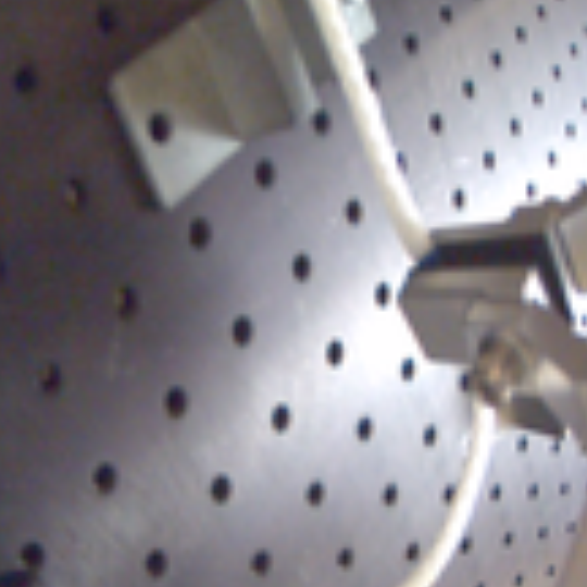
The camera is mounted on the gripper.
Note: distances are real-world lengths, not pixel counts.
Question: How far would I have to move to get from the spot at x=144, y=209 to the spot at x=51, y=209 in a straight line?
Answer: 24 millimetres.

Question: What's the 3D distance the spot at x=203, y=383 to the spot at x=138, y=513?
Answer: 32 millimetres.

Question: Camera-to-spot at x=138, y=513 range?
Answer: 143 millimetres.

Question: depth of the spot at x=144, y=279
Answer: 142 millimetres.

Question: Give me the range from the camera to the spot at x=51, y=209.
Answer: 128 millimetres.

